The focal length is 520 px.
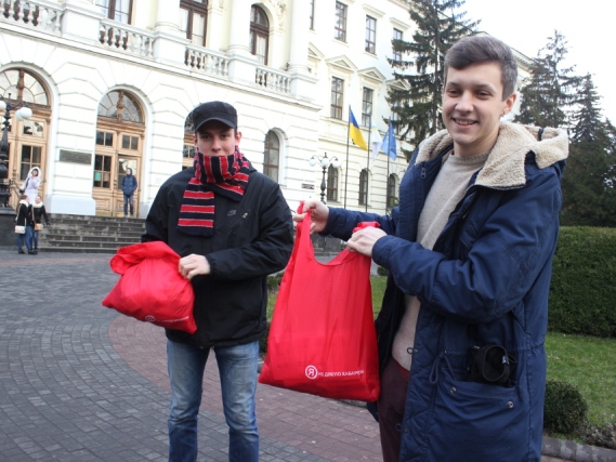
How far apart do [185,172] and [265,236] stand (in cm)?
60

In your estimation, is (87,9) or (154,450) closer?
(154,450)

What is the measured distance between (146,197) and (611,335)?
734 inches

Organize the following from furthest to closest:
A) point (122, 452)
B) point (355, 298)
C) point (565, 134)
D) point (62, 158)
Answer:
point (62, 158)
point (122, 452)
point (355, 298)
point (565, 134)

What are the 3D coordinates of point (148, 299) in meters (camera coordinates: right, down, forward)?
(-0.76, 0.33, 2.48)

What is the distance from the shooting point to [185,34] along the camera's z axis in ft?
82.4

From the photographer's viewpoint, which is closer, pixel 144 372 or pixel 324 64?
pixel 144 372

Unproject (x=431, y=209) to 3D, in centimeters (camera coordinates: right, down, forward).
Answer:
(48, -8, 203)

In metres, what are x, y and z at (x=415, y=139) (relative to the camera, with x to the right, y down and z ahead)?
(7.13, -6.13, 34.70)

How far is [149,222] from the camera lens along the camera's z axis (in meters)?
2.97

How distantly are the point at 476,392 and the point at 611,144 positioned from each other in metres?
15.6

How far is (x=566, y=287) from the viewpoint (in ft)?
31.0

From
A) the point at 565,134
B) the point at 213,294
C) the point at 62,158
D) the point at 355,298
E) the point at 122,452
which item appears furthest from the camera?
the point at 62,158

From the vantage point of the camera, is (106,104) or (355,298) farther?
(106,104)

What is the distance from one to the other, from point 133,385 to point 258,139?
2232 cm

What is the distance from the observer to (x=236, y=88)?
83.7 feet

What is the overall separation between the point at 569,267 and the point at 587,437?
5.68 metres

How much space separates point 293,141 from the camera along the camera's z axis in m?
28.2

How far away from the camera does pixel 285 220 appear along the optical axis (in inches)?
117

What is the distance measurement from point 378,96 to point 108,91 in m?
20.8

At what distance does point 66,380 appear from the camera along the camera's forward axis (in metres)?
5.31

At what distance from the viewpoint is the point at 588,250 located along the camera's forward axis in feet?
30.8

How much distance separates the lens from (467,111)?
1.77 m
